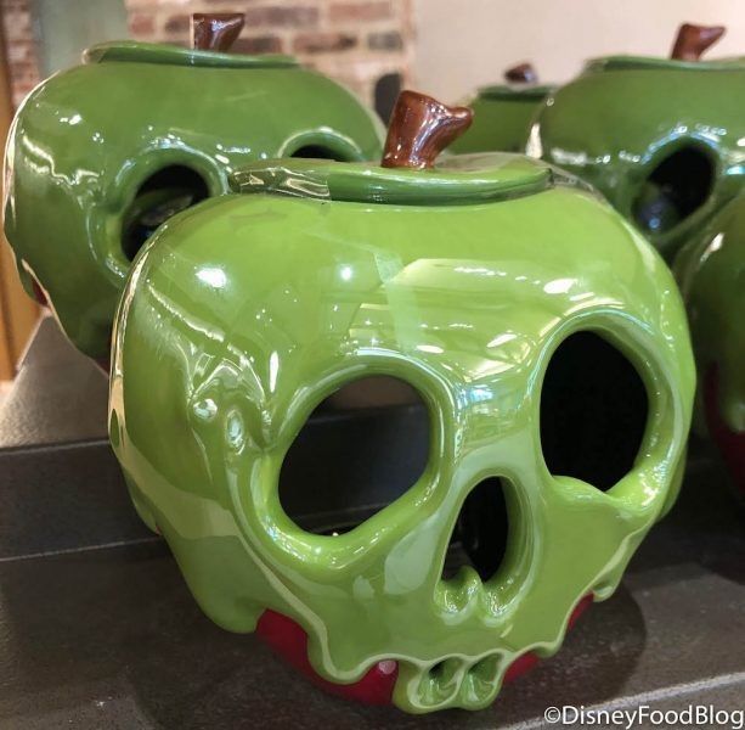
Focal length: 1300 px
If you measured the apple lid at (408, 167) with a tape, what would you get along its longest side? Answer in metres. Tell me briefly. -> Around 0.103 metres long.
Is the brown ceramic stem at (422, 130) more than 0.009 metres in width? (yes/no) -> Yes
